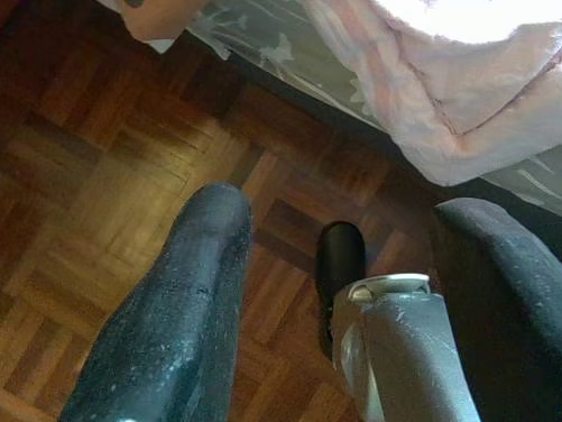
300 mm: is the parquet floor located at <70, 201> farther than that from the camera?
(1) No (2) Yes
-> 2
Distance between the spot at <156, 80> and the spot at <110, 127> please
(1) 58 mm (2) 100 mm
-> 2
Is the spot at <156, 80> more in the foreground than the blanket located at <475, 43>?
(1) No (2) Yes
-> 1
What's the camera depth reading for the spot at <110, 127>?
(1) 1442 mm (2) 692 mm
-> 2
